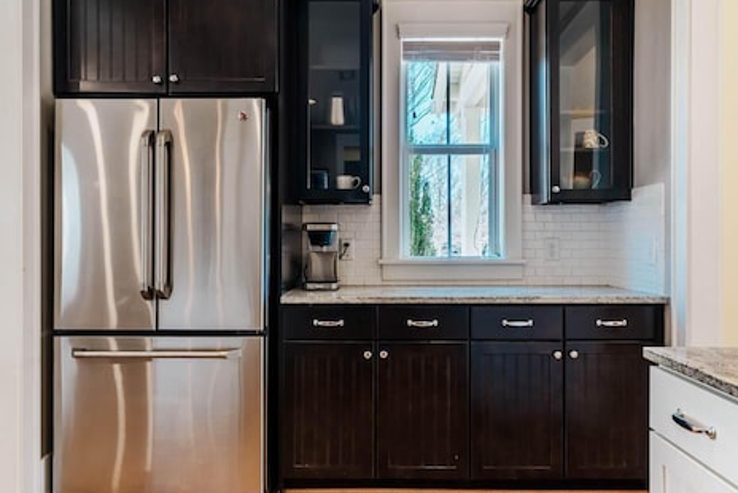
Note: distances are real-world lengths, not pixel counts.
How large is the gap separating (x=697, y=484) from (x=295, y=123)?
2339mm

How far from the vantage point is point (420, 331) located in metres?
2.89

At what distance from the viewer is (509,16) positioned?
348 cm

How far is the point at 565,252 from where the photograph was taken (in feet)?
11.5

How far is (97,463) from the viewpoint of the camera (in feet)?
9.13

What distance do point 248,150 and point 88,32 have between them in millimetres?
910

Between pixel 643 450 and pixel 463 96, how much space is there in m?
2.02

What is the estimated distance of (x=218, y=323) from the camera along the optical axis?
9.03 ft

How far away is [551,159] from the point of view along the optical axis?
3147 millimetres

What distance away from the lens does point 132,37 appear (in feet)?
9.36

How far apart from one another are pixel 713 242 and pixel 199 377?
2.22 m

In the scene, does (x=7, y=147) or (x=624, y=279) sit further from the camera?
(x=624, y=279)

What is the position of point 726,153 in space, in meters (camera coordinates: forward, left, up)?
(3.34, -1.88, 0.49)

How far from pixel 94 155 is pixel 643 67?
2.53 m

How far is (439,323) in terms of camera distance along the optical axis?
2.89 meters

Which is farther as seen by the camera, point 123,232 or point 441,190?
point 441,190

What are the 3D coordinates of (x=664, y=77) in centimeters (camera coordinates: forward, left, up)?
(281, -130, 75)

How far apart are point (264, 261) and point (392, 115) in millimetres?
1237

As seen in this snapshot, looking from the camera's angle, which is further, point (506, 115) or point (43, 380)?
point (506, 115)

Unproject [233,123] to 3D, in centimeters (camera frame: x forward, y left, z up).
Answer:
(273, 58, 52)

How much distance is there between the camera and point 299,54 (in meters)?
3.18
